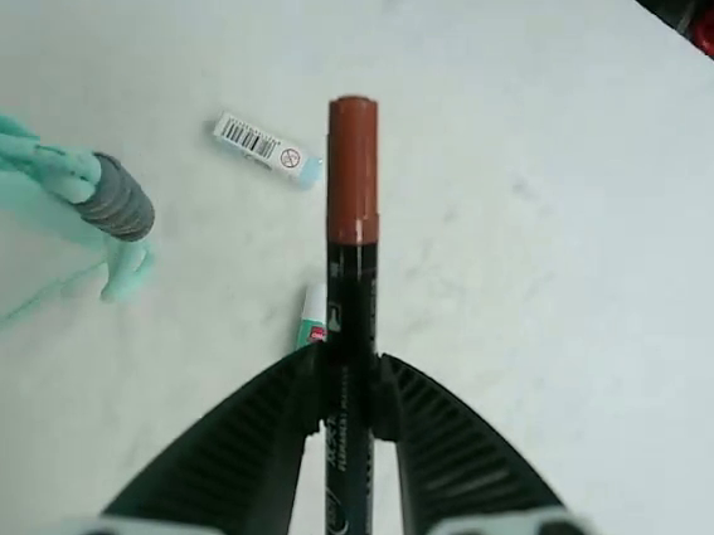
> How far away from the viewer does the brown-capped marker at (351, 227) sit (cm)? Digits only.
11.9
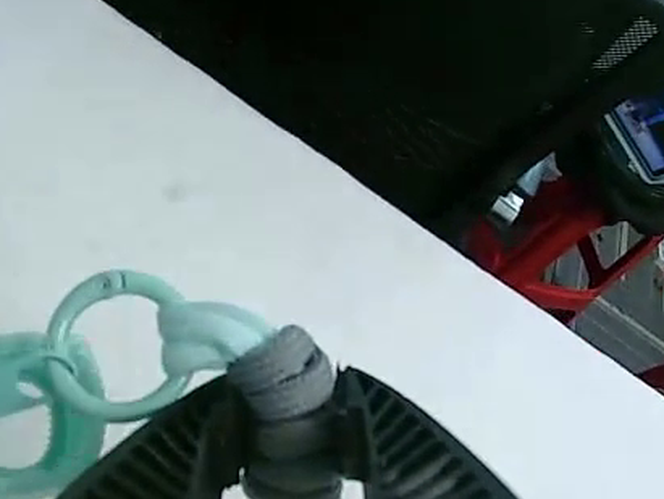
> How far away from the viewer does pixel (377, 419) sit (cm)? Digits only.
11.6
